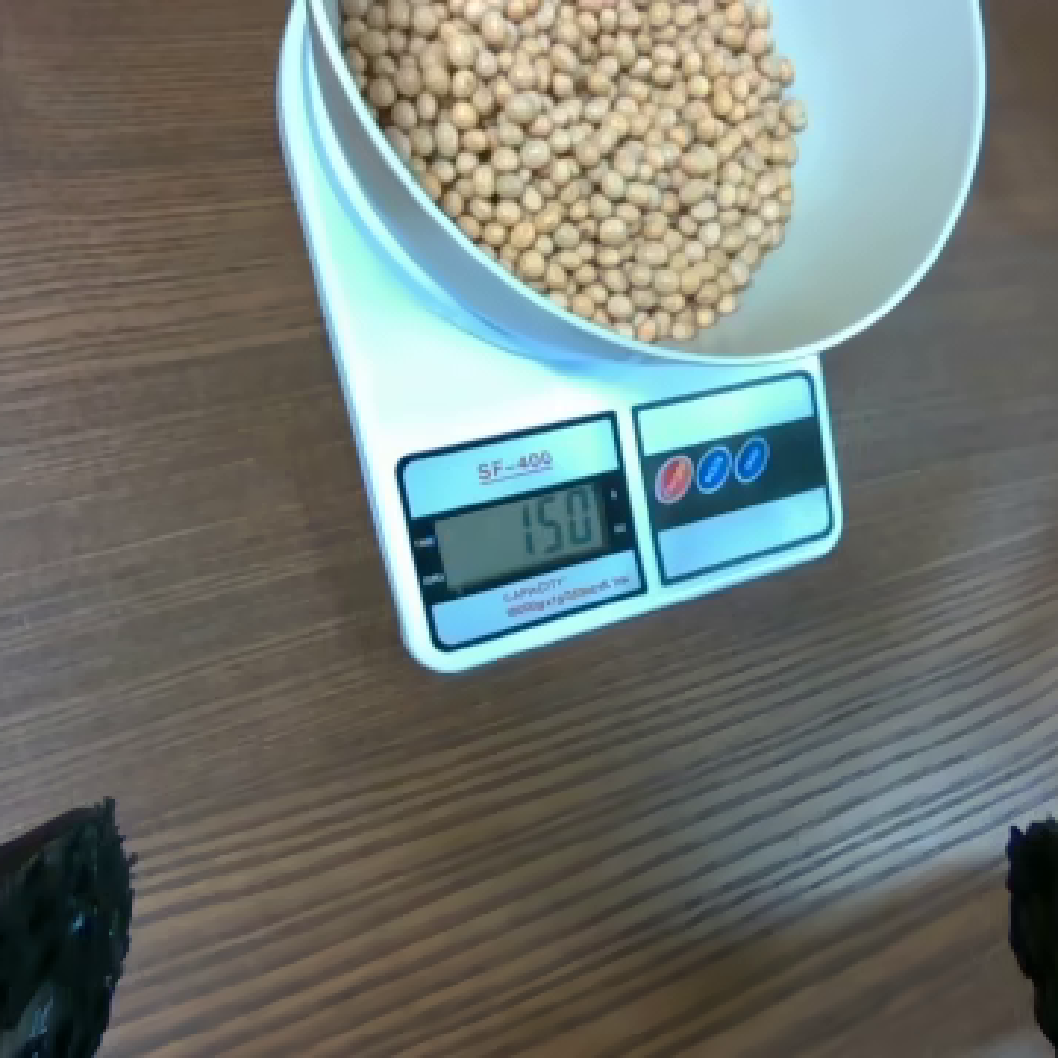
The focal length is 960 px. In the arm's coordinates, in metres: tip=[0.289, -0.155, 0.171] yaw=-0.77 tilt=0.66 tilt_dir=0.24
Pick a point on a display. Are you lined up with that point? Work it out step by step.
Display: pixel (509, 539)
Going straight down, the gripper lands at: (338, 704)
Gap right in the image: about 0.043 m
Gap up in the image: about 0.046 m
Image right, in the arm's axes = (cos(yaw), sin(yaw)) = (cos(-0.77), sin(-0.77)) = (0.718, -0.696)
Image up, in the arm's axes = (-sin(yaw), cos(yaw)) = (0.696, 0.718)
Move = gap right * image right + gap up * image up = 0.043 * (0.718, -0.696) + 0.046 * (0.696, 0.718) = (0.063, 0.003) m
New position = tip + move = (0.289, -0.155) + (0.063, 0.003) = (0.352, -0.152) m
Length of the move = sqrt(0.063^2 + 0.003^2) = 0.063 m
Lined up (within 0.02 m)? 0.063 >= 0.02, so no
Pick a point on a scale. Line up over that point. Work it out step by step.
Scale: pixel (601, 486)
Going straight down, the gripper lands at: (338, 704)
Gap right in the image: about 0.070 m
Gap up in the image: about 0.063 m
Image right, in the arm's axes = (cos(yaw), sin(yaw)) = (cos(-0.77), sin(-0.77)) = (0.718, -0.696)
Image up, in the arm's axes = (-sin(yaw), cos(yaw)) = (0.696, 0.718)
Move = gap right * image right + gap up * image up = 0.070 * (0.718, -0.696) + 0.063 * (0.696, 0.718) = (0.094, -0.003) m
New position = tip + move = (0.289, -0.155) + (0.094, -0.003) = (0.383, -0.158) m
Length of the move = sqrt(0.094^2 + (-0.003)^2) = 0.094 m
Lined up already (within 0.02 m)? 0.094 >= 0.02, so no
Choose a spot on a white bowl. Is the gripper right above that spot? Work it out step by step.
White bowl: pixel (889, 54)
Going straight down, the gripper lands at: (338, 704)
Gap right in the image: about 0.129 m
Gap up in the image: about 0.176 m
Image right, in the arm's axes = (cos(yaw), sin(yaw)) = (cos(-0.77), sin(-0.77)) = (0.718, -0.696)
Image up, in the arm's axes = (-sin(yaw), cos(yaw)) = (0.696, 0.718)
Move = gap right * image right + gap up * image up = 0.129 * (0.718, -0.696) + 0.176 * (0.696, 0.718) = (0.215, 0.037) m
New position = tip + move = (0.289, -0.155) + (0.215, 0.037) = (0.504, -0.118) m
Length of the move = sqrt(0.215^2 + 0.037^2) = 0.218 m
Lined up (within 0.02 m)? 0.218 >= 0.02, so no
